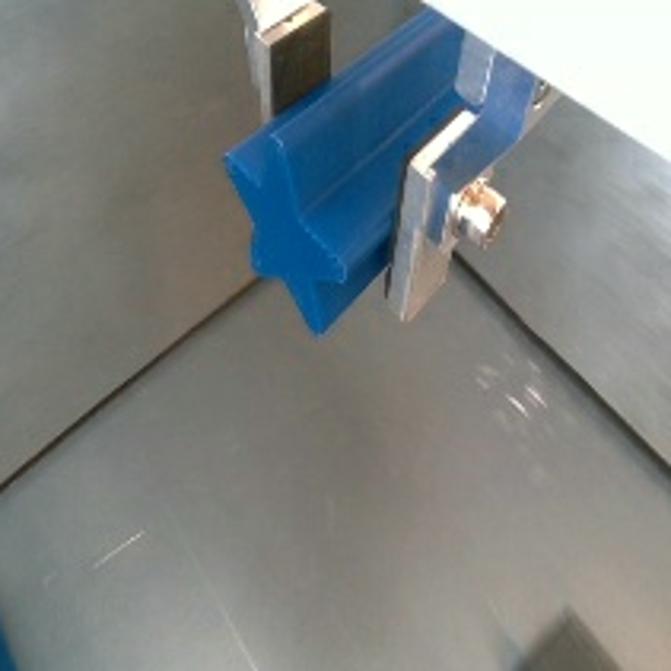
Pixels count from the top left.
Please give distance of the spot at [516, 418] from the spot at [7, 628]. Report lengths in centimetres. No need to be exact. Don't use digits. thirty-two centimetres
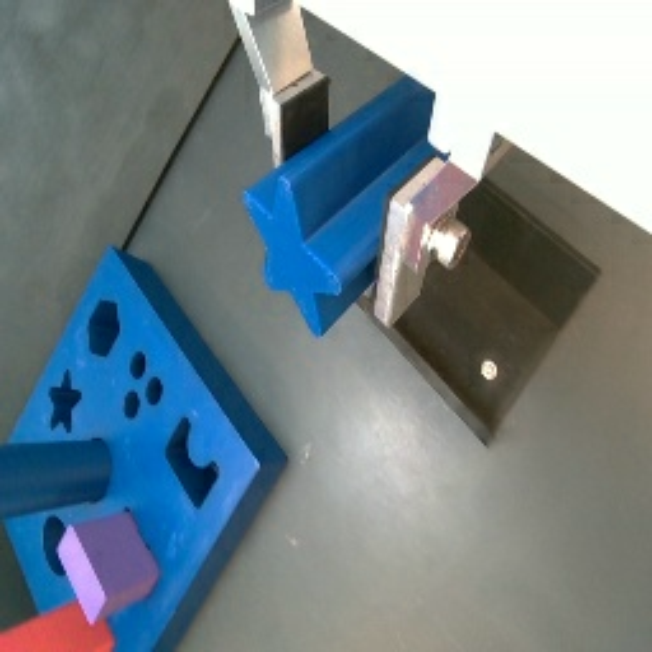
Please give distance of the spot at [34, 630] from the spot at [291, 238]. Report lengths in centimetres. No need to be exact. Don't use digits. thirty-two centimetres
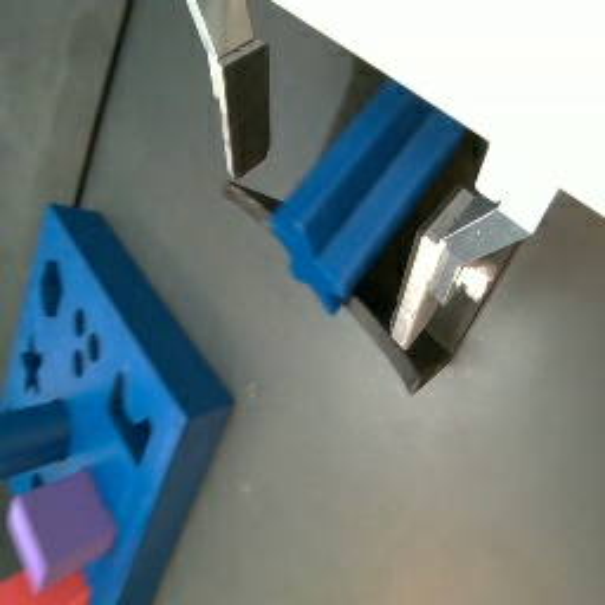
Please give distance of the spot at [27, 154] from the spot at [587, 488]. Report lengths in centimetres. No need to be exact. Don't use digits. forty-nine centimetres
